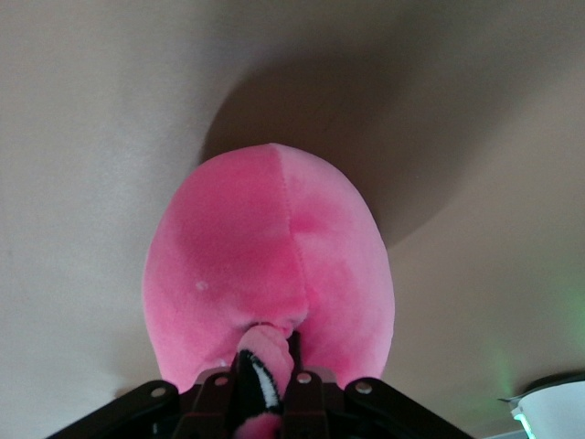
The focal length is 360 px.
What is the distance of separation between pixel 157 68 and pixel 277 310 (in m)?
0.136

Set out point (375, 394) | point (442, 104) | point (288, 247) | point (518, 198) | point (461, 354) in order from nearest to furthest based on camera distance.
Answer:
point (375, 394)
point (288, 247)
point (442, 104)
point (518, 198)
point (461, 354)

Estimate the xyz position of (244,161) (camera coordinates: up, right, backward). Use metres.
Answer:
(0.029, -0.025, -0.175)

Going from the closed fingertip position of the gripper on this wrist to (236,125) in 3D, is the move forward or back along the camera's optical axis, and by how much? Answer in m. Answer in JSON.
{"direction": "forward", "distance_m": 0.042}

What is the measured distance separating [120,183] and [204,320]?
13.9 cm

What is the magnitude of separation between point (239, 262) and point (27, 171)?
0.179 meters

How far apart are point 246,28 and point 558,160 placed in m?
0.203

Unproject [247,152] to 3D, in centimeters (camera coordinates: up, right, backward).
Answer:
(3.5, -2.4, -18.0)

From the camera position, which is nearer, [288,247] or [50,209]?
[288,247]

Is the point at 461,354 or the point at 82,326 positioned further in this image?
the point at 461,354

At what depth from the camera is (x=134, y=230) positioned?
27.2 cm

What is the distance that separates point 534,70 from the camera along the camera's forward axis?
180 millimetres

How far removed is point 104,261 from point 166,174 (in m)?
0.124

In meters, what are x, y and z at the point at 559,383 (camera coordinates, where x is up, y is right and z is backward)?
(-0.220, 0.359, -0.474)

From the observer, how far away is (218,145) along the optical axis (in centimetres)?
21.6

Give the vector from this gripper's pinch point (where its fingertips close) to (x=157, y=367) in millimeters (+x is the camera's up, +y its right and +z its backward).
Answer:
(-136, -172, -306)

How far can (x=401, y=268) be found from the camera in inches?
11.96

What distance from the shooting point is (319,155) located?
0.220 m

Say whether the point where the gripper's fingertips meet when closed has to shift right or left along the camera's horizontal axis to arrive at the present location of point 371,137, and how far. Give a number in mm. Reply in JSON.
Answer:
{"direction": "right", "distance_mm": 57}

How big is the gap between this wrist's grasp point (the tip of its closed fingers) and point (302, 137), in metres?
0.120

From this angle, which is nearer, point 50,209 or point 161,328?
point 161,328

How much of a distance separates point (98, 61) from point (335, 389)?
18.8 centimetres

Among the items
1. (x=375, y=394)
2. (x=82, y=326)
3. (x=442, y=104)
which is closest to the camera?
(x=375, y=394)

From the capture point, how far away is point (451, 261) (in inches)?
11.63

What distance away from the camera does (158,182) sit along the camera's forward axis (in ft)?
0.774

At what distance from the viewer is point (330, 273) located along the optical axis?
15.8cm

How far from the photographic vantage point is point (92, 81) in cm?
18.6
